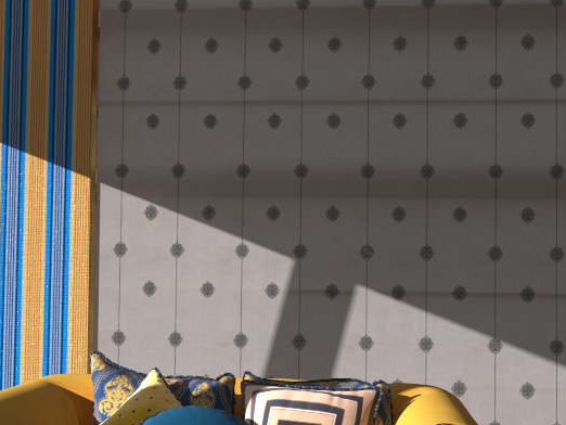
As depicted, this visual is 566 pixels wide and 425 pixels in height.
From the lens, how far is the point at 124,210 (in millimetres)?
5167

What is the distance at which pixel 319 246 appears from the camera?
5087mm

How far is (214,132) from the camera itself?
16.9ft

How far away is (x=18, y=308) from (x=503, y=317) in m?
2.57

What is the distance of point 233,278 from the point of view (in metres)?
5.10

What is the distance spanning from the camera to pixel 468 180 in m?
5.06

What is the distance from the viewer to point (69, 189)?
5.16 meters

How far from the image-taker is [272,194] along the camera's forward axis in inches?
202

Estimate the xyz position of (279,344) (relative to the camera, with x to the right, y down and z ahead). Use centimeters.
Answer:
(-2, 70, 506)

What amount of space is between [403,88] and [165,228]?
4.81ft

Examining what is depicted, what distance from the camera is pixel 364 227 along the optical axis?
5079 millimetres

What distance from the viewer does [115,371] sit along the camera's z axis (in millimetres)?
3591

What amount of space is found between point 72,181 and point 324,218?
4.51 ft

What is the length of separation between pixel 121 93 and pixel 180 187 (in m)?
0.61

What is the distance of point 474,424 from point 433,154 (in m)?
2.30

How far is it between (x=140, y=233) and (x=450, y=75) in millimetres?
1844

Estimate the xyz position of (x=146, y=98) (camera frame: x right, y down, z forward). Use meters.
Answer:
(-0.74, -0.62, 5.20)

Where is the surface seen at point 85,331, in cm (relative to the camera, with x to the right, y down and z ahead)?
(-106, 64, 510)
